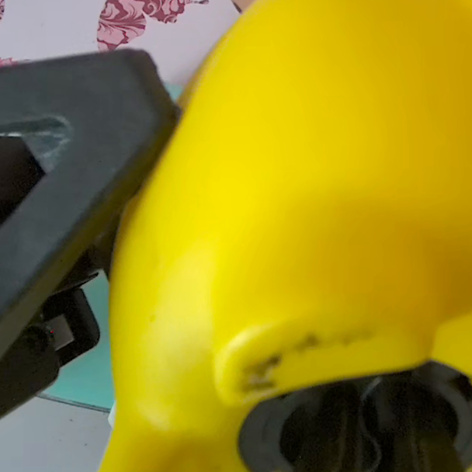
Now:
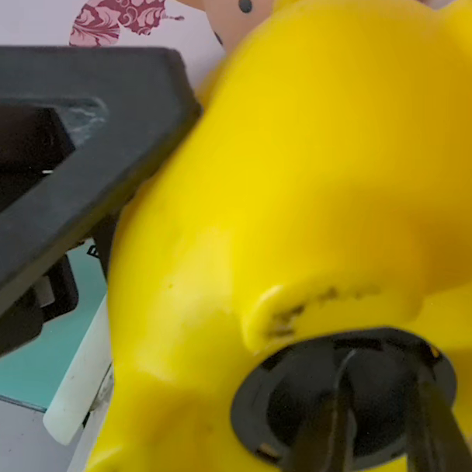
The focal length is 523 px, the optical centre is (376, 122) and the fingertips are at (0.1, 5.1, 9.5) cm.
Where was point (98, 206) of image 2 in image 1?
[75, 237]
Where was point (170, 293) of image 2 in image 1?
[155, 327]
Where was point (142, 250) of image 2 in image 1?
[128, 279]
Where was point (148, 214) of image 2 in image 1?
[132, 238]
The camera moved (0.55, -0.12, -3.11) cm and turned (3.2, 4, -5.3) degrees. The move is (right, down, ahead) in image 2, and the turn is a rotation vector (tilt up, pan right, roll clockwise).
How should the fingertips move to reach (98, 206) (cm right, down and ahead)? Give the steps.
Match in image 1: (75, 237)
Lens distortion: small
Without the rotation = (75, 237) rotated by (-3.2, -4, 5.3) degrees = (8, 242)
Parallax in x = 8 - 98 = -90 px
Pixels from centre = 8 - 376 = -368 px
Depth = (focal length * move right - pixels from centre * move ahead) / parallax = (523 * 0.55 - (-368) * (-3.11)) / (-90) = (287.65 - 1144.48) / (-90) = -856.83 / (-90) = 9.5 cm
Right of the camera = (x - centre x) * depth / focal length = (98 - 376) * 9.5 / 523 = -5.0 cm
Down from the camera = (y - centre y) * depth / focal length = (206 - 122) * 9.5 / 523 = 1.5 cm
Offset = (right, down, depth) - fingertips = (-5.0, 1.5, 9.5) - (0.1, 5.1, 9.5) = (-5.1, -3.6, 0.0) cm
Is that point where the fingertips would close? no
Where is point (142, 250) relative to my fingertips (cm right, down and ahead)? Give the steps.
Match in image 1: (128, 279)
Lens distortion: small
Without the rotation = (128, 279) rotated by (-3.2, -4, 5.3) degrees = (61, 291)
Parallax in x = 61 - 142 = -81 px
Pixels from centre = 61 - 376 = -315 px
Depth = (focal length * move right - pixels from centre * move ahead) / parallax = (523 * 0.55 - (-315) * (-3.11)) / (-81) = (287.65 - 979.65) / (-81) = -692 / (-81) = 8.5 cm
Right of the camera = (x - centre x) * depth / focal length = (142 - 376) * 8.5 / 523 = -3.8 cm
Down from the camera = (y - centre y) * depth / focal length = (250 - 122) * 8.5 / 523 = 2.1 cm
Offset = (right, down, depth) - fingertips = (-3.8, 2.1, 8.5) - (0.1, 5.1, 9.5) = (-3.9, -3.0, -1.0) cm
Is that point where the fingertips would close? no
